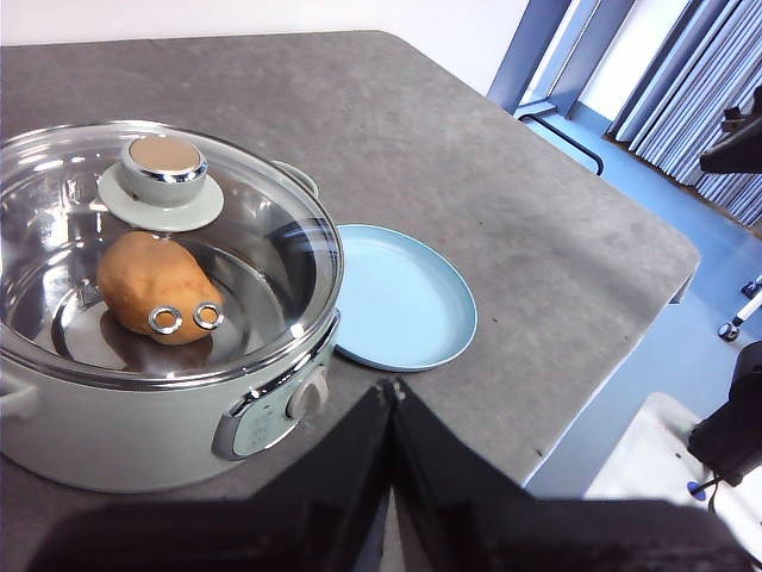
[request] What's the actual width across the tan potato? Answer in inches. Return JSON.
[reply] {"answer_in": 3.0}
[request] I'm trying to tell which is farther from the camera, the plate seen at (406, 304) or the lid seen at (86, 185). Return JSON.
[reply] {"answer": "plate"}
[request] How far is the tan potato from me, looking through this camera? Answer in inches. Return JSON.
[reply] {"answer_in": 14.3}
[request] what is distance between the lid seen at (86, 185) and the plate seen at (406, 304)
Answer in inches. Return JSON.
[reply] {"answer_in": 12.3}
